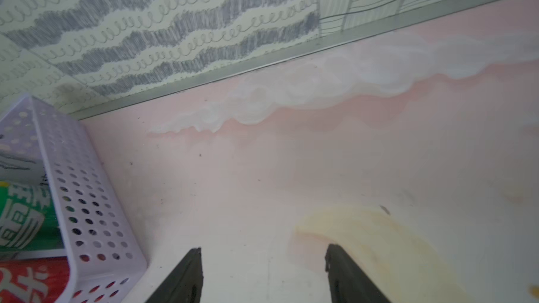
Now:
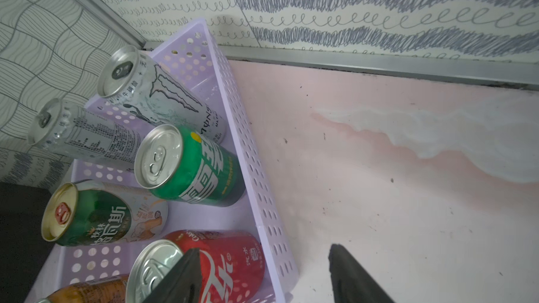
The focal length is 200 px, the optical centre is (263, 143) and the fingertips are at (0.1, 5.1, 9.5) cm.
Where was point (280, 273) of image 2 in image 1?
[80, 260]
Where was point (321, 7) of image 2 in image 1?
[126, 57]
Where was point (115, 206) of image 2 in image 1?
out of view
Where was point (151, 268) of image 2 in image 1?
out of view
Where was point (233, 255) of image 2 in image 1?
[51, 266]
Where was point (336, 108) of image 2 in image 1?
[163, 123]
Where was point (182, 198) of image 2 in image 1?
out of view
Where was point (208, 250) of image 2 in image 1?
[6, 266]
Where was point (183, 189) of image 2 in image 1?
out of view
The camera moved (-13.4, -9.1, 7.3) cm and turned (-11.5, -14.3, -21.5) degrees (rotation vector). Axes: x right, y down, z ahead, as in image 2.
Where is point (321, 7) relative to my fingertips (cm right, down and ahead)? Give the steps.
Match in image 1: (126, 57)
Lens distortion: small
Corrected for the turn = (126, 57) rotated by (11.5, 14.3, 21.5) degrees = (223, -20)
Parallax in x = 223 - 321 = -98 px
Pixels from centre = 223 - 263 = -40 px
Depth = (focal length * move right - pixels from centre * move ahead) / parallax = (200 * (-13.4) - (-40) * 7.3) / (-98) = (-2680 - (-292)) / (-98) = -2388 / (-98) = 24.4 cm
Right of the camera ~ 7.2 cm
Down from the camera ~ -15.4 cm
From the fingertips = (right, down, depth) - fingertips = (7.2, -15.4, 24.4) - (0.1, 5.1, 9.5) = (7.1, -20.5, 14.9) cm
Between the fingers? no
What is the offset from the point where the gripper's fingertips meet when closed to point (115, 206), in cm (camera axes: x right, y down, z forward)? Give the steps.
Match in image 1: out of view, so can't triangulate
Depth ~ 22.5 cm
Right of the camera ~ -16.7 cm
Down from the camera ~ 6.6 cm
From the fingertips = (right, down, depth) - fingertips = (-16.7, 6.6, 22.5) - (0.1, 5.1, 9.5) = (-16.8, 1.5, 13.0) cm
Between the fingers? no
